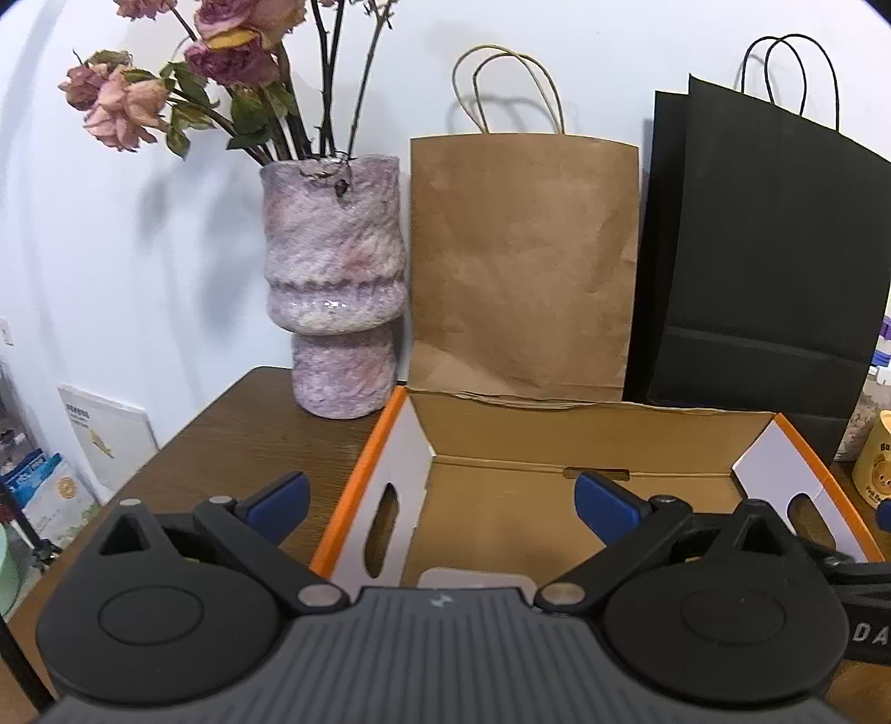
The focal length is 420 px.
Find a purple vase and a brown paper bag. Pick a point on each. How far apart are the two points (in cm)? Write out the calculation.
Purple vase: pixel (334, 284), depth ≈ 32.5 cm
Brown paper bag: pixel (524, 268), depth ≈ 34.5 cm
Gap across the image ≈ 15.9 cm
Depth gap = 34.5 - 32.5 = 2.0 cm
Total distance = sqrt(gap across the image^2 + depth gap^2) = sqrt(15.9^2 + 2.0^2) = 16.0 cm
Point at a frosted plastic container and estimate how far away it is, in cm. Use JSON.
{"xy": [474, 577], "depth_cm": 20.0}
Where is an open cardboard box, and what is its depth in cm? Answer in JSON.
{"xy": [607, 429], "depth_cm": 31.1}
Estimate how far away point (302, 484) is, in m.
0.131
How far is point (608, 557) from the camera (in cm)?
7.0
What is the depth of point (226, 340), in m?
0.538
